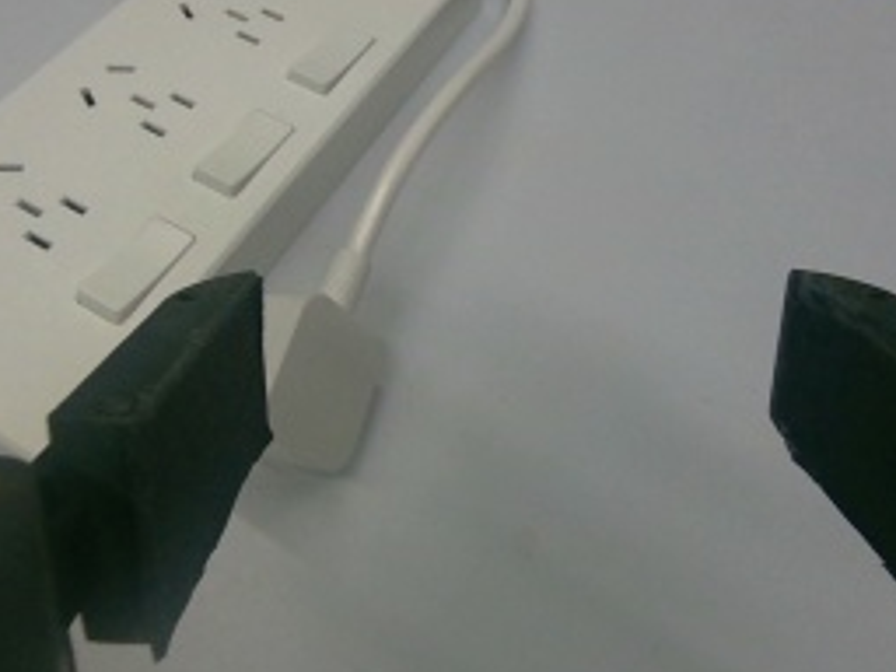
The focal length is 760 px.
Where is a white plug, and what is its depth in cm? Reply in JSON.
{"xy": [323, 355], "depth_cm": 17.1}
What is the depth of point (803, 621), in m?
0.177
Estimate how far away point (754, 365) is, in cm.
21.2
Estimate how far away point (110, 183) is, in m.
0.203
